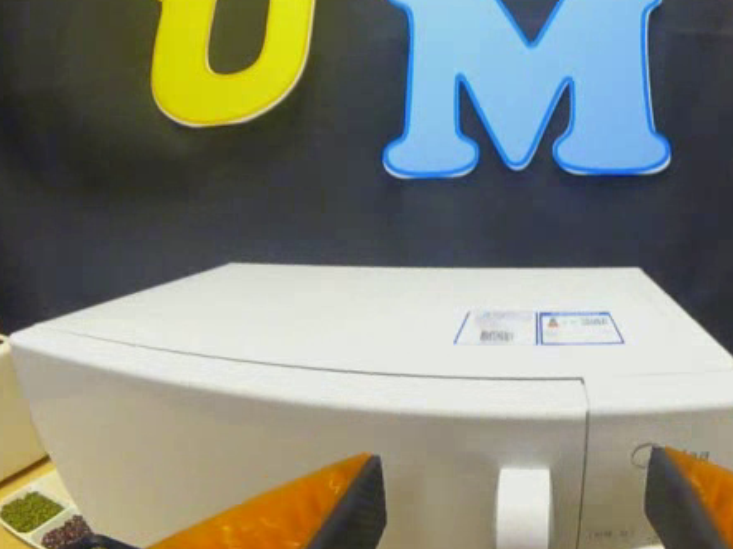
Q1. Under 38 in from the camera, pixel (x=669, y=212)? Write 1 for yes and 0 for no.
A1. 1

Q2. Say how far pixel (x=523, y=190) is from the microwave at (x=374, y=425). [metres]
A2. Approx. 0.475 m.

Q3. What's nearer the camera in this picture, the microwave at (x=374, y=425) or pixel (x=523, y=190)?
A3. The microwave at (x=374, y=425).

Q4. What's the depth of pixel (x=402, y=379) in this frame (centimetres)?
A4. Approx. 20.0 cm.

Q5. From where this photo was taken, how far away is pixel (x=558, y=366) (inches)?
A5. Approx. 7.8 in.

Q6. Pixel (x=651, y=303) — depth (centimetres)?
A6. Approx. 28.3 cm.

